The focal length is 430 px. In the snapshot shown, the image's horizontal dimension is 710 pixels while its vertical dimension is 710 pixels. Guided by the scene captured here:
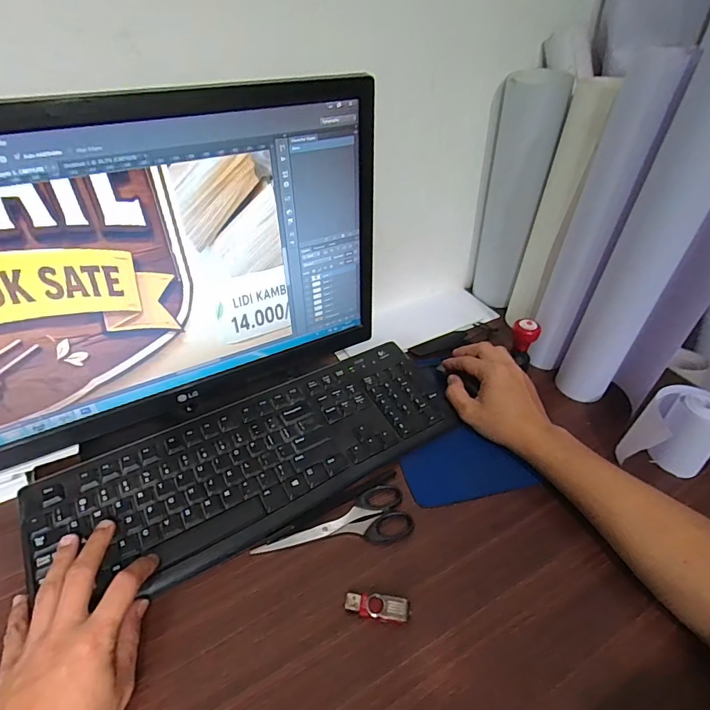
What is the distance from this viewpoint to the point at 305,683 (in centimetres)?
32.7

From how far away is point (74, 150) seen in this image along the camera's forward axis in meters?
0.288

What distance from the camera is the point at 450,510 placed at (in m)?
0.442

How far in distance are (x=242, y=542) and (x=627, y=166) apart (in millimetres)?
515

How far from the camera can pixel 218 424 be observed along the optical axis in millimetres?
474

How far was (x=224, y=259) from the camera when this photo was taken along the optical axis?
382 mm

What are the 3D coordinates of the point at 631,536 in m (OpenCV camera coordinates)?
(0.245, 0.161, 0.382)

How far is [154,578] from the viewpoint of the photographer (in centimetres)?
37.2

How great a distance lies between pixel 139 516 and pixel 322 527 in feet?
0.559

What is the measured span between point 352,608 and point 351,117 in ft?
1.370

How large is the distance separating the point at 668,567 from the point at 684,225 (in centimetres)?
30.8

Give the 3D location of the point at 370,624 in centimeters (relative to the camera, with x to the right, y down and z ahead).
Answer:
(1.3, 22.3, 35.6)

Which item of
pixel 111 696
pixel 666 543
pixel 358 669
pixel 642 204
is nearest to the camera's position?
pixel 111 696

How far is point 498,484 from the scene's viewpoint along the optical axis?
0.461m

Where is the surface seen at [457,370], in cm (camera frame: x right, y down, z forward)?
(12.9, 2.0, 54.1)

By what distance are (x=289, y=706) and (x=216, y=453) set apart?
8.89 inches

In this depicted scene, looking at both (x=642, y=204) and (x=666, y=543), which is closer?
(x=666, y=543)

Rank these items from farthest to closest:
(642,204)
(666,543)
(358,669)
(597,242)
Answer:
(597,242)
(642,204)
(666,543)
(358,669)

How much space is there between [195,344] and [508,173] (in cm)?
46.5

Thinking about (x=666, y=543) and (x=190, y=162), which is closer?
(x=190, y=162)

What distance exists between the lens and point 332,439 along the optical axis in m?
0.473

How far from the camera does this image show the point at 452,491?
0.456 m

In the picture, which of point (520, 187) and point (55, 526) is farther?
point (520, 187)
